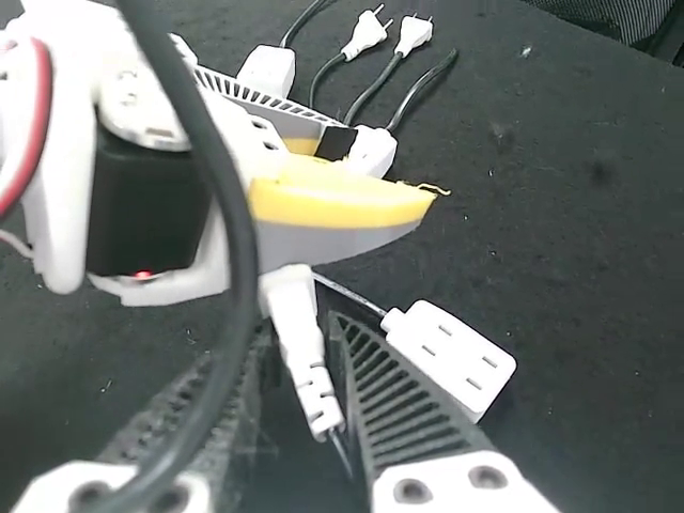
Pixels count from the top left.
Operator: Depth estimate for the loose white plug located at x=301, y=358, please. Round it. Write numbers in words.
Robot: Eleven centimetres.
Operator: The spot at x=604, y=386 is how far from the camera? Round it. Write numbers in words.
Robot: Twenty-one centimetres.
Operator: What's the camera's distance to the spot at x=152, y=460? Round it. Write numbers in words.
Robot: Seven centimetres.
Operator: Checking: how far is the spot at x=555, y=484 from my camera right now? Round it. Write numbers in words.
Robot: Nineteen centimetres.
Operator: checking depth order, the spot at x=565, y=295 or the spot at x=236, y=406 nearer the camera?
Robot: The spot at x=236, y=406.
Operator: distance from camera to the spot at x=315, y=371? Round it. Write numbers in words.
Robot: Eleven centimetres.
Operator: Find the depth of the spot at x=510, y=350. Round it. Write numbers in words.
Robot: Twenty-two centimetres.
